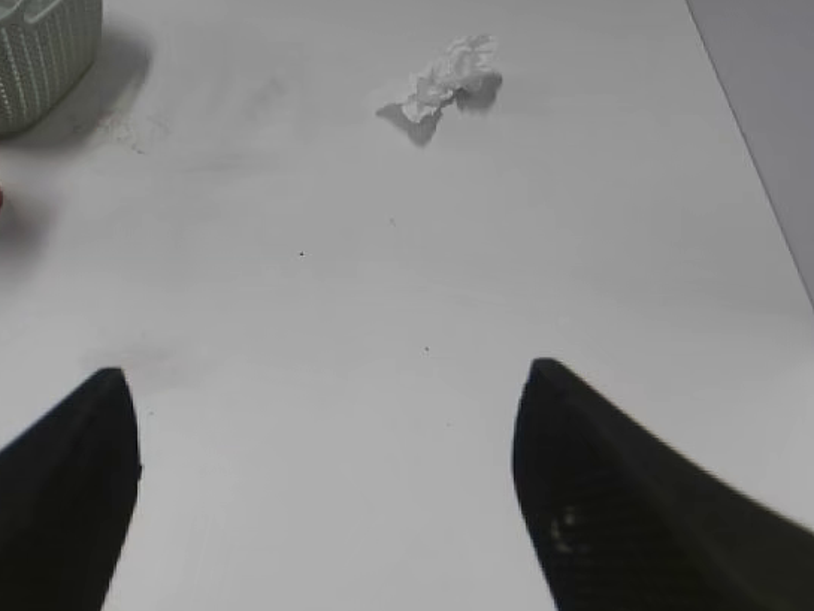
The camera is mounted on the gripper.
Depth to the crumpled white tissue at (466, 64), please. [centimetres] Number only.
51.2
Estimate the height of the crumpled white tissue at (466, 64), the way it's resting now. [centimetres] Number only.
3.3
